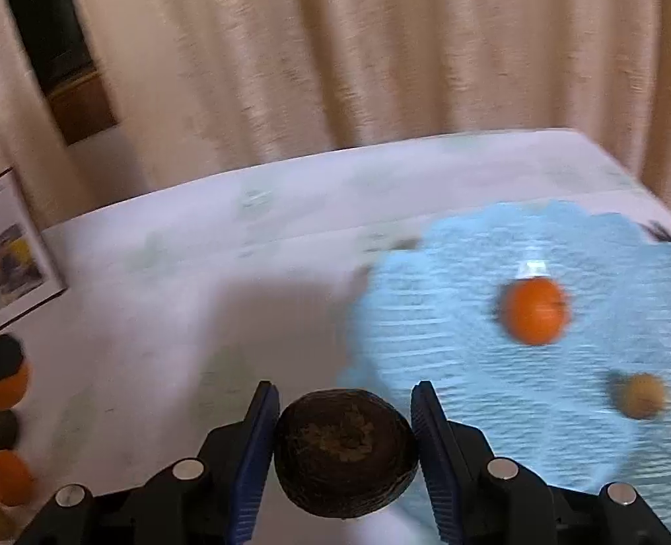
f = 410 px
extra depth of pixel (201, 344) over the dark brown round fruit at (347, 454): 173 millimetres
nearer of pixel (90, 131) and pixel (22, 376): pixel (22, 376)
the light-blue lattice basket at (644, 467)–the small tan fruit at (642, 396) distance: 37 millimetres
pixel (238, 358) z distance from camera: 251 millimetres
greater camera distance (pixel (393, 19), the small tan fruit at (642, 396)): pixel (393, 19)
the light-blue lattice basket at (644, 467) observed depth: 139 millimetres
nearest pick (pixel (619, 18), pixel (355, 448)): pixel (355, 448)
